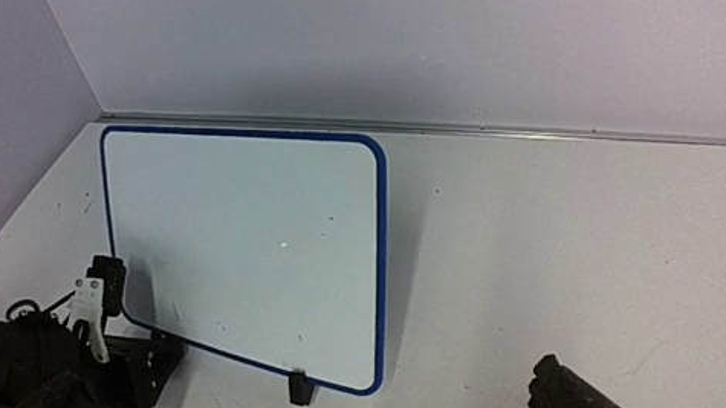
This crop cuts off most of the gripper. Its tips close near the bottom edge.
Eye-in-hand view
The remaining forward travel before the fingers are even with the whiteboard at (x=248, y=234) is 28.6 centimeters.
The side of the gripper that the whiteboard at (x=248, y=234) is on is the left.
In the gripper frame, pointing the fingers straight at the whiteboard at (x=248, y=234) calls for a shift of 5.3 centimeters left and 17.0 centimeters down.
